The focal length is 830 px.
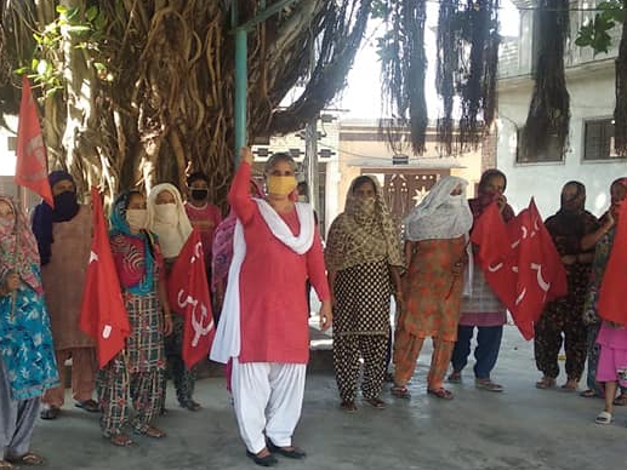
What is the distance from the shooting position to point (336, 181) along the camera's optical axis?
77.8 ft

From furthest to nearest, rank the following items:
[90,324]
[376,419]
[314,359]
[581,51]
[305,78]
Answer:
1. [581,51]
2. [305,78]
3. [314,359]
4. [376,419]
5. [90,324]

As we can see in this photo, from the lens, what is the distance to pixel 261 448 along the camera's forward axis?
4.39 metres

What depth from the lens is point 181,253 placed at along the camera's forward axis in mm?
5127

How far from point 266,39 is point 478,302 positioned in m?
3.17

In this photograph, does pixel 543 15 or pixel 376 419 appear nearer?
pixel 376 419

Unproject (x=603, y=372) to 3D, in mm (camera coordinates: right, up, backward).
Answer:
(1795, -862, -5272)

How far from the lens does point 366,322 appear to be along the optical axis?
5.39 meters

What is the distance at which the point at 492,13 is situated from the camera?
893 centimetres

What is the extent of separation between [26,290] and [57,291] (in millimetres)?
963

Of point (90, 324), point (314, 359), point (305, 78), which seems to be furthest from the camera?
point (305, 78)

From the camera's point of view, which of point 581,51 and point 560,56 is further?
point 581,51

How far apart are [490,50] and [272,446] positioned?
5.82m

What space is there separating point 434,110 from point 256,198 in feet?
16.9

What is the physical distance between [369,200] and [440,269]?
77 centimetres

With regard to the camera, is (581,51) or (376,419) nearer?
(376,419)

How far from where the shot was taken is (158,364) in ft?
15.6

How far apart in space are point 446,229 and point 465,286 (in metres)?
0.55

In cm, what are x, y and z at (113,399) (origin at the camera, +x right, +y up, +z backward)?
(-115, -94, -463)

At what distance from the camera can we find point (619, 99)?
9.34 meters

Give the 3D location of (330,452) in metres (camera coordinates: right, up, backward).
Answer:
(0.09, -1.22, -4.61)

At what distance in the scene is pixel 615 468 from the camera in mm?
4468

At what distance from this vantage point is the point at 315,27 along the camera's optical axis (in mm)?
8475
